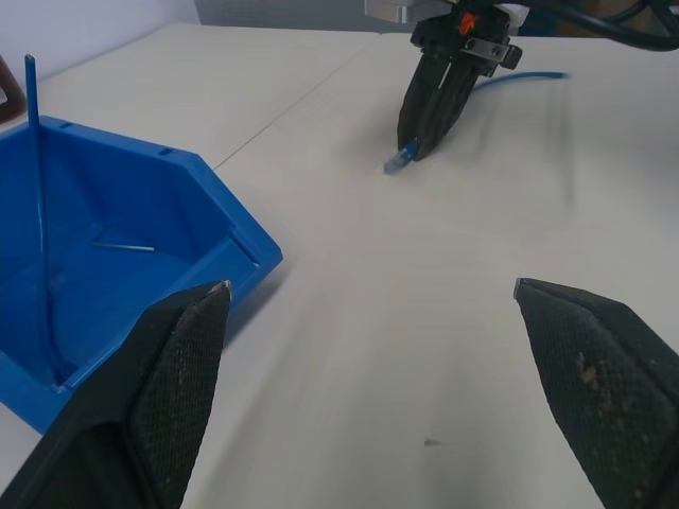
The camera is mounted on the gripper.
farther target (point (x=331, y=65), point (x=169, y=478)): Point (x=331, y=65)
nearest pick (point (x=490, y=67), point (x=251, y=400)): Point (x=251, y=400)
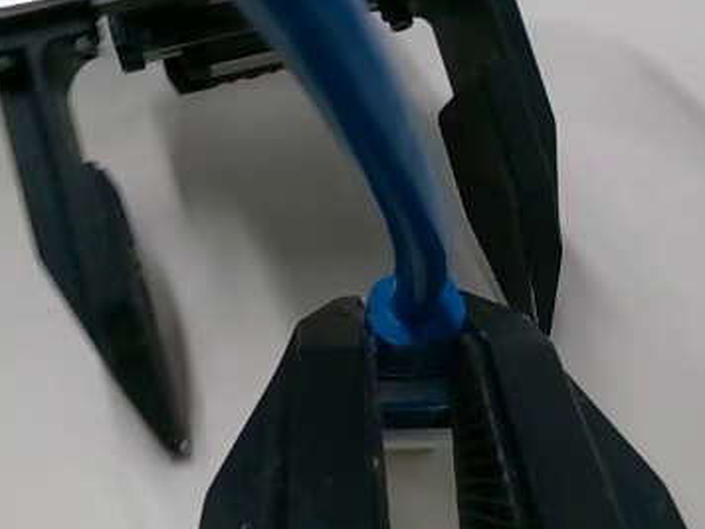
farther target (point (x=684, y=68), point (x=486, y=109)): Point (x=684, y=68)
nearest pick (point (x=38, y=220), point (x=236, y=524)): Point (x=236, y=524)
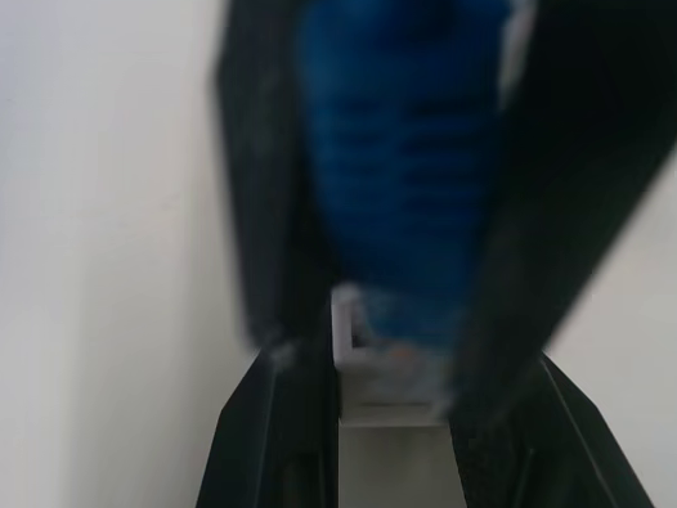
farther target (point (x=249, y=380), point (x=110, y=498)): Point (x=110, y=498)
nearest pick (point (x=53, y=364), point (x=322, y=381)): Point (x=322, y=381)
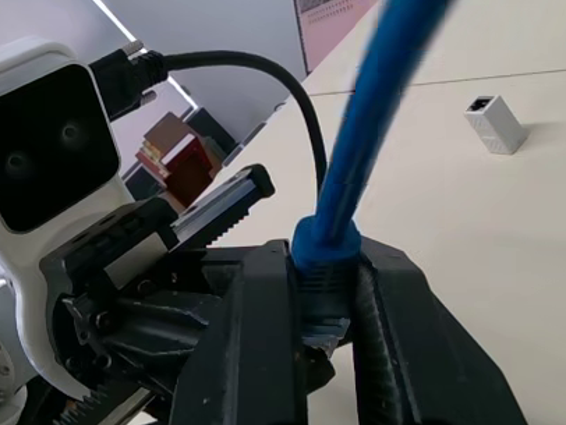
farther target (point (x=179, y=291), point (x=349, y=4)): Point (x=349, y=4)
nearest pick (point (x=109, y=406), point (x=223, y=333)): Point (x=223, y=333)
